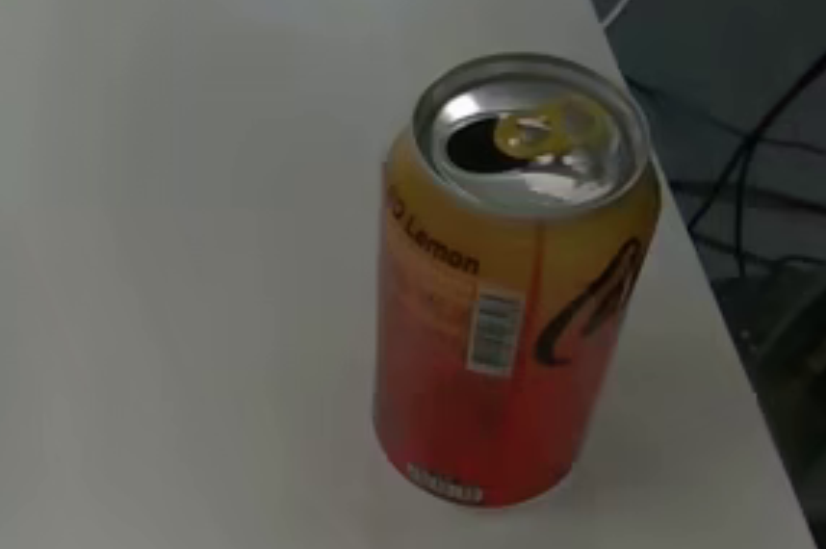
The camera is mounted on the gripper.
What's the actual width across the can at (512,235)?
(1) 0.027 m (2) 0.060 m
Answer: 2
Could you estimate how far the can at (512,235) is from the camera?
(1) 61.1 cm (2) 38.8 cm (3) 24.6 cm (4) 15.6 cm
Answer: 3
